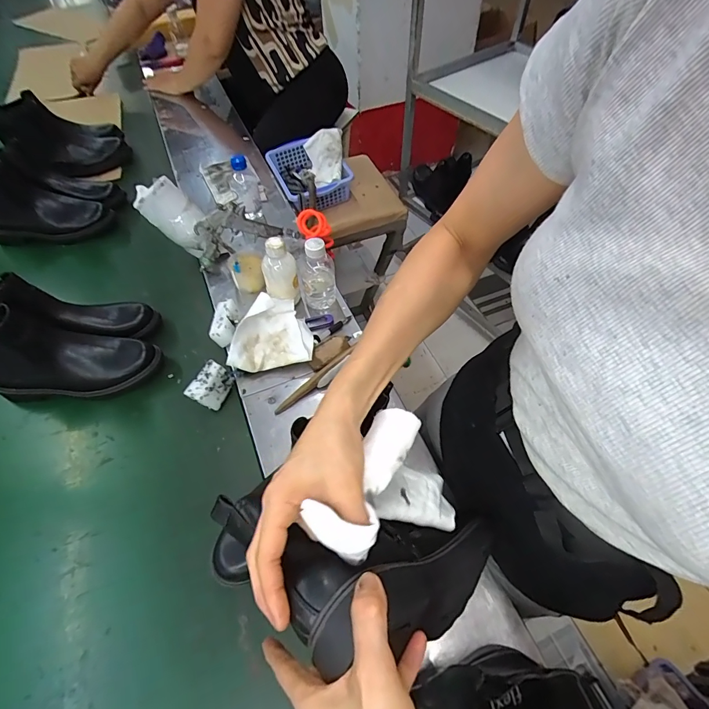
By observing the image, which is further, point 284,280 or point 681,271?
point 284,280

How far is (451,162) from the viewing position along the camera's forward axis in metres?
1.419

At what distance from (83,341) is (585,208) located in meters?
0.724

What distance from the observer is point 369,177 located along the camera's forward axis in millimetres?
1039

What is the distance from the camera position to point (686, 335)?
17.1cm

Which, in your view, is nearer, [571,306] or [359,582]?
[571,306]

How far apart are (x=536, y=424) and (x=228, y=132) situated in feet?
3.940

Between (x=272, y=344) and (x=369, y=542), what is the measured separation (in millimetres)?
439

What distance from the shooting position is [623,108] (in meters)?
0.189

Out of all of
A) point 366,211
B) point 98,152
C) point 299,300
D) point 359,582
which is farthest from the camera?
point 98,152

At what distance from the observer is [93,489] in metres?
0.578

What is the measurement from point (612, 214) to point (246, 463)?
21.12 inches

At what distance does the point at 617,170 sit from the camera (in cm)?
19.1

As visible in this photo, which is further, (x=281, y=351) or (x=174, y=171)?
(x=174, y=171)

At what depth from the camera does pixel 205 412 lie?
626 millimetres

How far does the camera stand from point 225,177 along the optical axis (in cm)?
95.4

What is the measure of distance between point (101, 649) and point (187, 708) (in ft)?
0.411

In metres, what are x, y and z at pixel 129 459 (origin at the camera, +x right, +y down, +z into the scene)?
(-0.346, 0.161, 0.591)

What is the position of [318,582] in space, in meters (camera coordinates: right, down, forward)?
(-0.024, 0.155, 0.262)

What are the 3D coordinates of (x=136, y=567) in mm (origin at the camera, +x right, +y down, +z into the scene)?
(-288, 281, 510)

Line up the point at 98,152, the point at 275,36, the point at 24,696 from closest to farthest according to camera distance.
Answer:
the point at 24,696
the point at 98,152
the point at 275,36

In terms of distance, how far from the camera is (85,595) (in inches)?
19.44

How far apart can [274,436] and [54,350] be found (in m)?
0.385
